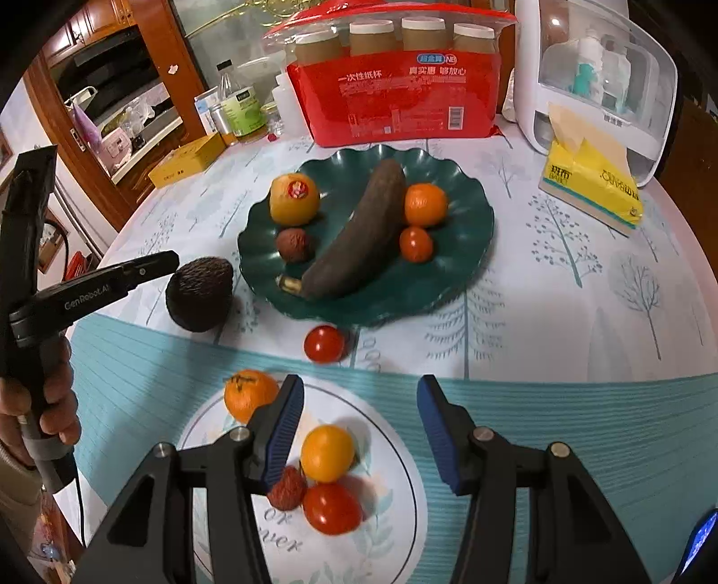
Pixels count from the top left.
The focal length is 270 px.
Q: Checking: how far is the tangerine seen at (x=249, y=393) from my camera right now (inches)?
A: 6.2 in.
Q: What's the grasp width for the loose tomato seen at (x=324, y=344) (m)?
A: 0.028 m.
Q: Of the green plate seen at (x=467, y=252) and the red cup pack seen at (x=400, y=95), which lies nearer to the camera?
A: The green plate.
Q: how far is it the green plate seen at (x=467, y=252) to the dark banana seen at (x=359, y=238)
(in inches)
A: 3.4 in.
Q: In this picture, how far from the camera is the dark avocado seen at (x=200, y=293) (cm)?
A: 18.1 cm.
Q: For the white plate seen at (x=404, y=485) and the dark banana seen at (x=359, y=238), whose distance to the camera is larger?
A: The dark banana.
